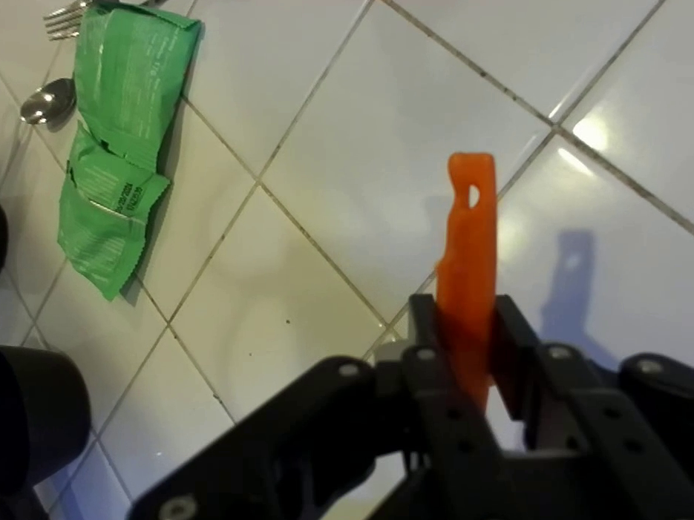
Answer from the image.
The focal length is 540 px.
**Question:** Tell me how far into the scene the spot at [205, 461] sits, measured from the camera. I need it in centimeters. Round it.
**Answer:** 9 cm

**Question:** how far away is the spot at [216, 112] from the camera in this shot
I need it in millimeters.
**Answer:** 322 mm

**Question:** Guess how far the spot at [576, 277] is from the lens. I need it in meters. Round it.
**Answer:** 0.21 m

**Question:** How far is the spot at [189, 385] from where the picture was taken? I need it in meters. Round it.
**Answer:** 0.33 m

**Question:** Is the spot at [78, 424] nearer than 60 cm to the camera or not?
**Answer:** yes

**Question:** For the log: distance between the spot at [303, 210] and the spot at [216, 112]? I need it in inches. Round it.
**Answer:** 3 in

